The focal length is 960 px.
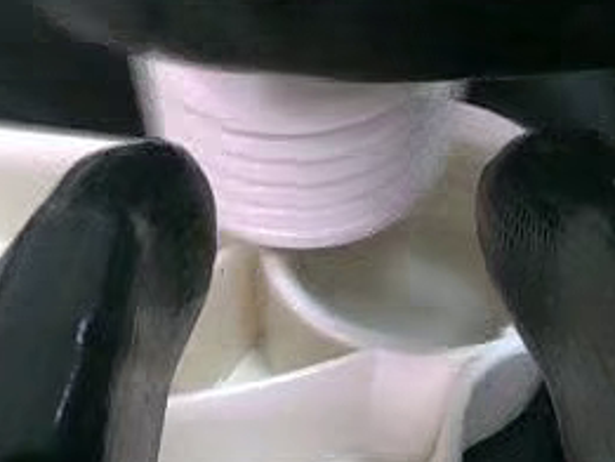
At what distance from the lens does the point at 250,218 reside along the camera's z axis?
13.9 cm

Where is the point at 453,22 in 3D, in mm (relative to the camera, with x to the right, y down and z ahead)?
(13, -19, 86)

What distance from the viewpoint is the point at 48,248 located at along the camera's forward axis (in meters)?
0.08

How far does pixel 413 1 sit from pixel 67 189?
0.126 ft

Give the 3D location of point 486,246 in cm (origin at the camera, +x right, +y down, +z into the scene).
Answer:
(2.0, 0.1, 10.8)

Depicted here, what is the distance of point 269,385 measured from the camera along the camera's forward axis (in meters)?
0.15

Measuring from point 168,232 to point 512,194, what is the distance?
3.5 centimetres

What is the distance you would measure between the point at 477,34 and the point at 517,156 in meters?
0.02

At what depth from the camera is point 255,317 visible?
0.18 m

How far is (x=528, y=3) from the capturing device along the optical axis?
0.277ft

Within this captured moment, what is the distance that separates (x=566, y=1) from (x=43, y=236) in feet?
0.17

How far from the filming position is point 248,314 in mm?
177

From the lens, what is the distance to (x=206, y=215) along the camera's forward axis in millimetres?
108

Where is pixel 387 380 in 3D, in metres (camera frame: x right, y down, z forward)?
(0.013, 0.024, 0.158)

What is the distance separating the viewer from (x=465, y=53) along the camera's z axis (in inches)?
3.47

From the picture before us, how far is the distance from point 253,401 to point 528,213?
0.245 feet

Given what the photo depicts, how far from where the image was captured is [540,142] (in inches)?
4.04
